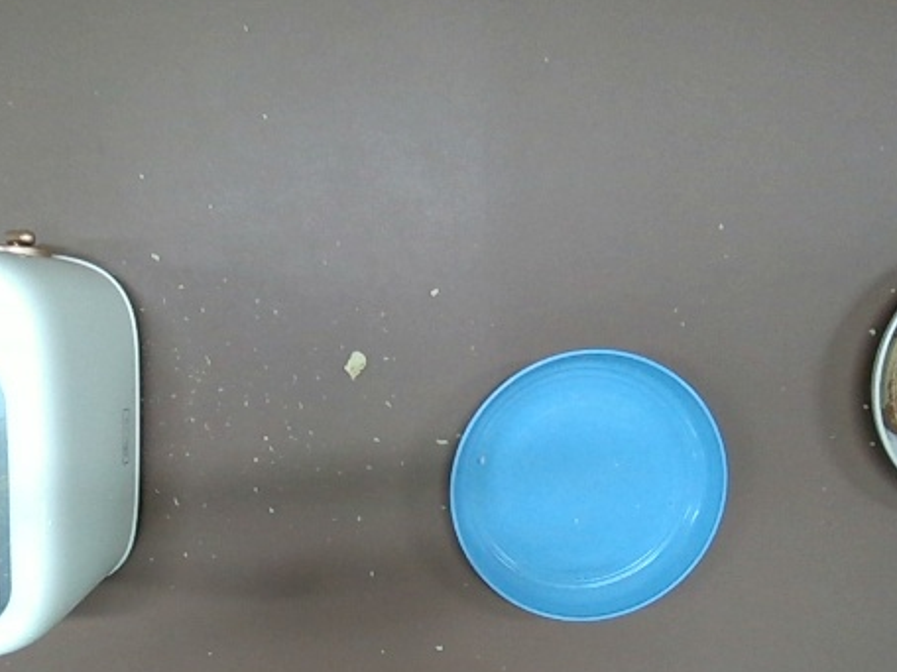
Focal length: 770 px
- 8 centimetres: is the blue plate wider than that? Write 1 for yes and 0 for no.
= 1
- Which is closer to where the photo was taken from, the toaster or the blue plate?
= toaster
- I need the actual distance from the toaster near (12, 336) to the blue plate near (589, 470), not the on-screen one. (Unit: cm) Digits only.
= 39.0
